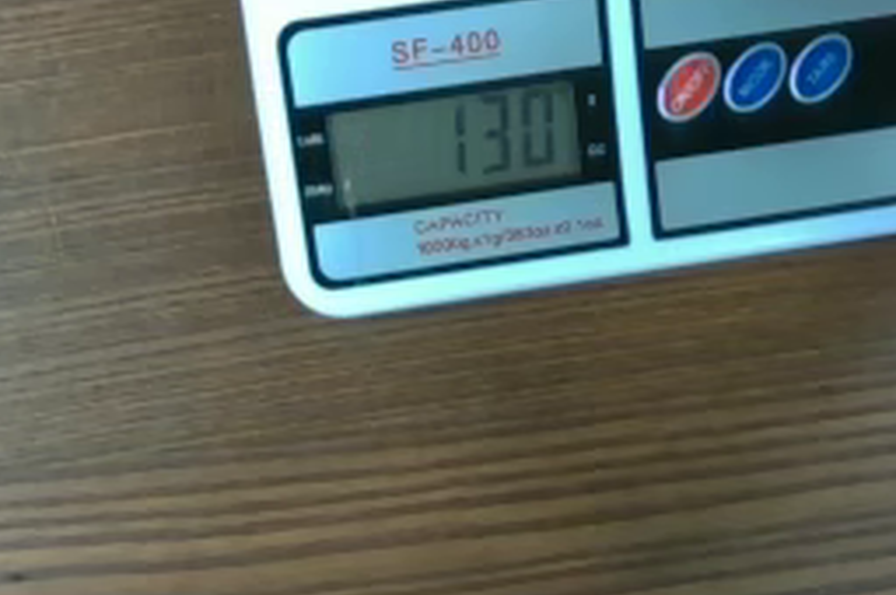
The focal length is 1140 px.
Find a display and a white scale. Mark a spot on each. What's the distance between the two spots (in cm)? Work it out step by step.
Display: pixel (467, 141), depth ≈ 23.7 cm
White scale: pixel (624, 85), depth ≈ 23.8 cm
Gap in the image plane ≈ 3.5 cm
Depth gap = 23.8 − 23.7 = 0.1 cm
Total distance = √(gap in the image plane² + depth gap²) = √(3.5² + 0.1²) = 3.5 cm
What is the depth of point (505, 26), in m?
0.234
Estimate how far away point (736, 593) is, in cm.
26.6
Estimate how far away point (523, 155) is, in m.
0.239
